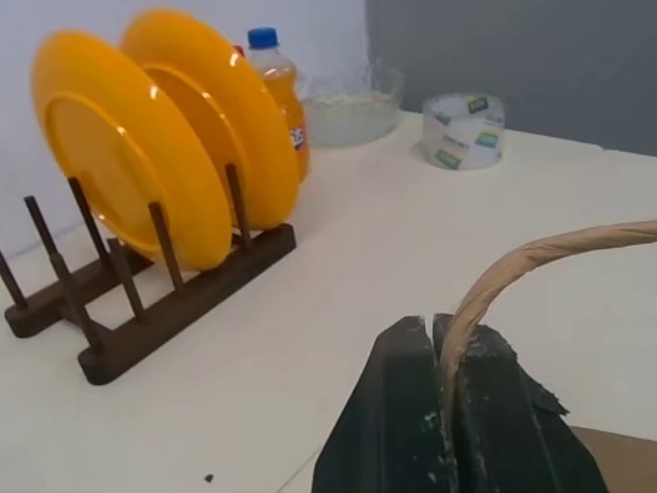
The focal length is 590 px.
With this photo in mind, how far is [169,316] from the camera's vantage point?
1.390 ft

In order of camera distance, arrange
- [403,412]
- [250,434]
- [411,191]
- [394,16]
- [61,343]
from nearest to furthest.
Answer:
1. [403,412]
2. [250,434]
3. [61,343]
4. [411,191]
5. [394,16]

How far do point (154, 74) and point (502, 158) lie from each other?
14.65 inches

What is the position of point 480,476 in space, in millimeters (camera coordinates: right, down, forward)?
(16, 24, 58)

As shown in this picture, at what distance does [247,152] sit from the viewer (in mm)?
425

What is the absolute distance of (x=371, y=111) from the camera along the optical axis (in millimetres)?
690

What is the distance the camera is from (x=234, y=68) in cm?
39.8

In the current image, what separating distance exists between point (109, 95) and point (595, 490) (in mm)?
359

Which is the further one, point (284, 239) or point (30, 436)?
point (284, 239)

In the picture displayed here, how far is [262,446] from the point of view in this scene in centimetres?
34.0

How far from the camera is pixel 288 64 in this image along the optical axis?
56.9cm

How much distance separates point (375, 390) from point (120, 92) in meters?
0.331

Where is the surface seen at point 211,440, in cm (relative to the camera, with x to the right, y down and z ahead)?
(-6.9, 11.7, 34.9)

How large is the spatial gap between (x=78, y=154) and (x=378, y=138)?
1.217ft

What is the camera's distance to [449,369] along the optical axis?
72 mm

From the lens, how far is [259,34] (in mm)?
539

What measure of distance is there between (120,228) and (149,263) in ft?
0.170

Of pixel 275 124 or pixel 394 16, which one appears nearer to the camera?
pixel 275 124

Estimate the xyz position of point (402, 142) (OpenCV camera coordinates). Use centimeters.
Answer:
(8.9, -12.3, 69.5)

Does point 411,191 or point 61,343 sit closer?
point 61,343

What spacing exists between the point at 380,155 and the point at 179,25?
1.023 ft

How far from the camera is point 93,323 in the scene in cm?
44.0

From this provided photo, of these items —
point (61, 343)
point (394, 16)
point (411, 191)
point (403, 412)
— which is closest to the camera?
point (403, 412)
